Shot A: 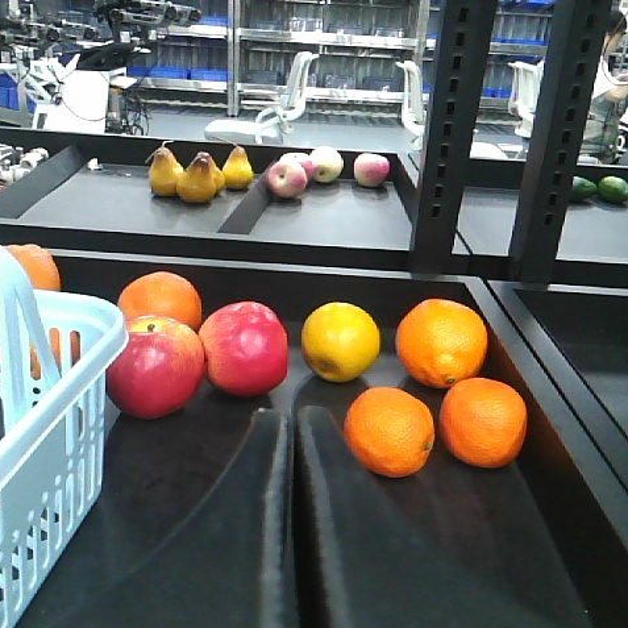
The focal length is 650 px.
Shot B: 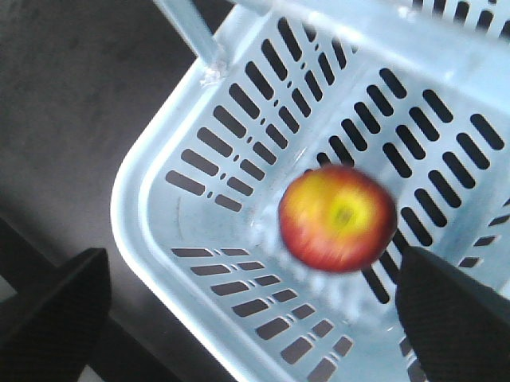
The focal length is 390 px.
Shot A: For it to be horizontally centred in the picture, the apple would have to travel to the right.
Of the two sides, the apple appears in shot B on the right.
